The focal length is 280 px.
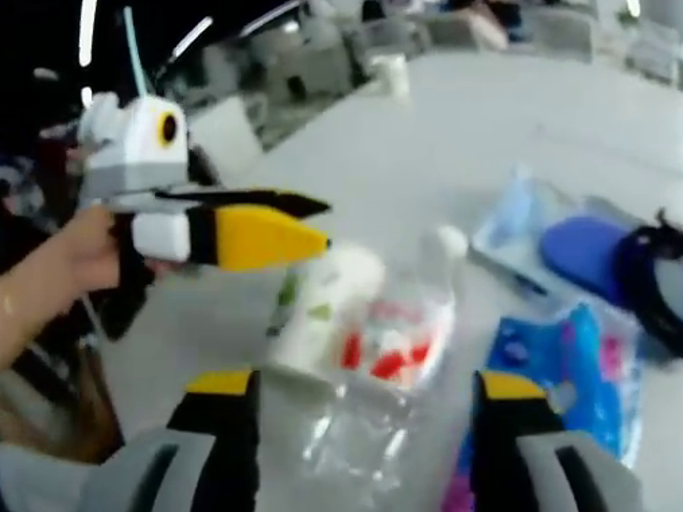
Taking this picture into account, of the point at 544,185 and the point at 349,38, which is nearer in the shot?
the point at 544,185

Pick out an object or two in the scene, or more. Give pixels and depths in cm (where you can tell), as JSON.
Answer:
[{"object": "plastic bottle", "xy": [383, 349], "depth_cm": 12.6}, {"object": "cup", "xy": [322, 309], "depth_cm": 15.6}, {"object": "black coiled cable", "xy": [666, 282]}, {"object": "blue packet", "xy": [551, 383], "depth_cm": 11.0}, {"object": "blue pouch", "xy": [578, 248], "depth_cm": 15.7}]

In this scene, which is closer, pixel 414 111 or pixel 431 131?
pixel 431 131

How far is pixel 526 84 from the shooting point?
0.40 metres

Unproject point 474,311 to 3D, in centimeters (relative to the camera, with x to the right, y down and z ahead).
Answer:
(8.9, 3.9, 17.6)

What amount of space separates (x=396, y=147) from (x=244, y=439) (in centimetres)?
36.6

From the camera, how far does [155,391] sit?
0.721 ft

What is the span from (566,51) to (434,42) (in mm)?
988

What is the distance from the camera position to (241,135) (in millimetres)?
1680

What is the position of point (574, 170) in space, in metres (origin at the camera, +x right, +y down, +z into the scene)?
(0.248, -0.090, 0.221)

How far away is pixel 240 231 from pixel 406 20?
285.0 centimetres

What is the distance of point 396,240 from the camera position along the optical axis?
24.5 centimetres

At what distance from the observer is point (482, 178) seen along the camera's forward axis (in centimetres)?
26.1

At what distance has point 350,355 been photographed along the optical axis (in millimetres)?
132

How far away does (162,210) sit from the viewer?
4.45 inches

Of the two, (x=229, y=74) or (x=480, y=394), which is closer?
(x=480, y=394)

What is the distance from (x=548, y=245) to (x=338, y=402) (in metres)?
0.18

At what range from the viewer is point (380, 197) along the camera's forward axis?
295 millimetres
